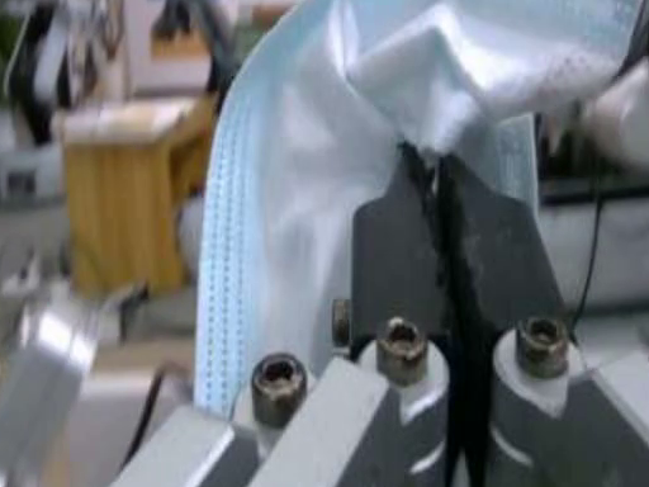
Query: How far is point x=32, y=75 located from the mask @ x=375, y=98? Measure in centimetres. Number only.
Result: 367.4
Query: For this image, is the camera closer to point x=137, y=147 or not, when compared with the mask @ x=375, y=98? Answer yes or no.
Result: No.
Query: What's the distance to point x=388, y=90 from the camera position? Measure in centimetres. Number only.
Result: 14.0
